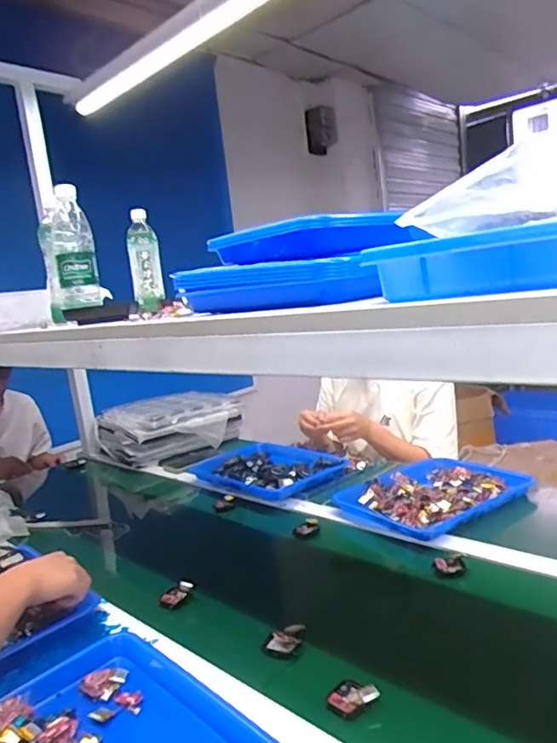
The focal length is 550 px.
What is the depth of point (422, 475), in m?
1.052
